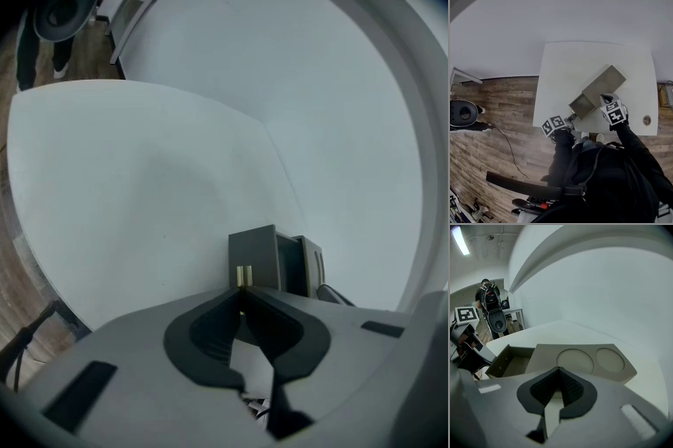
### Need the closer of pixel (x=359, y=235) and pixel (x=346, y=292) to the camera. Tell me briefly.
Pixel (x=359, y=235), by the look of it.

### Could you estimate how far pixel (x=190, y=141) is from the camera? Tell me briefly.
It's roughly 0.166 meters from the lens.

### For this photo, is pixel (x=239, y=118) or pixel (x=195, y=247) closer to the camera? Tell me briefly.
The closer one is pixel (x=195, y=247).

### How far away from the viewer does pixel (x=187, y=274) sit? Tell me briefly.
About 0.129 meters.

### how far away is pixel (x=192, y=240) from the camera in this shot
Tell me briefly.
Looks like 0.142 meters.

